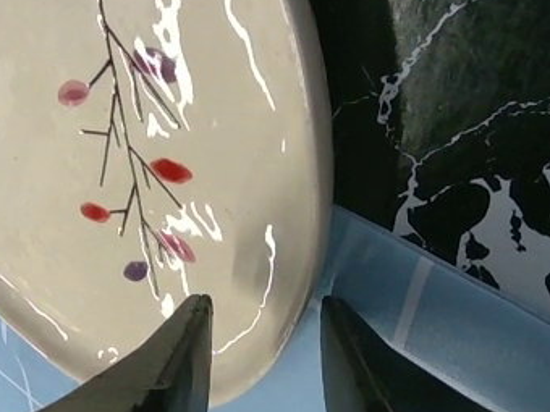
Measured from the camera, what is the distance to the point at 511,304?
4.87 inches

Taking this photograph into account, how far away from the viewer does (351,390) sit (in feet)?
0.302

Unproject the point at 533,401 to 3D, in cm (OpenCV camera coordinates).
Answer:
(5.4, 4.1, 13.1)

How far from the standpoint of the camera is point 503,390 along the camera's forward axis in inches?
5.27

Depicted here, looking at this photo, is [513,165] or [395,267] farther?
[395,267]

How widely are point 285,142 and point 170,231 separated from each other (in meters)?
0.051

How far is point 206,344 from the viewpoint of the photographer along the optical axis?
130 mm

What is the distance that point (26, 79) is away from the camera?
0.173 metres

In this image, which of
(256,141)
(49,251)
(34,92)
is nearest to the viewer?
(256,141)

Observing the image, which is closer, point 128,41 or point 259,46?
point 259,46

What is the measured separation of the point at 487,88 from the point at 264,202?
0.053m

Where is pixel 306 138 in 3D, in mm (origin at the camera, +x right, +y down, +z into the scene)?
(6, -13, 122)

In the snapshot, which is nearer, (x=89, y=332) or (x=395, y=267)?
(x=395, y=267)

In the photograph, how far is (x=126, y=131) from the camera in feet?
0.515

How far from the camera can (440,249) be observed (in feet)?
0.422

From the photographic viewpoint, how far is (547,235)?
0.372ft

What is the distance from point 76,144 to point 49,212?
3.5cm

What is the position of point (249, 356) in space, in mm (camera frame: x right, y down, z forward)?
(-6, 38, 161)

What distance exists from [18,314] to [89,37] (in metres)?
0.132

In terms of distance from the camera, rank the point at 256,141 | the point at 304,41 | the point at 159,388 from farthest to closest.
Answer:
the point at 256,141 → the point at 304,41 → the point at 159,388

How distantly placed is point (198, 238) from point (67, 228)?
0.058 m

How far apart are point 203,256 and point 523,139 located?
83 mm

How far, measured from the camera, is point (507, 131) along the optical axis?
11.0 cm
